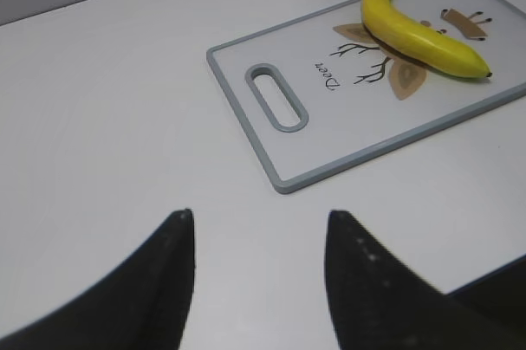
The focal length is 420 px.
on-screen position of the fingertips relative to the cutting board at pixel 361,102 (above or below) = Below.
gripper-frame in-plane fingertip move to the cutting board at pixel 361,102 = Right 11 cm; down 6 cm.
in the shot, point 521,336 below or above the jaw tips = Below.
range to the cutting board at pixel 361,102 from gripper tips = 34 cm.
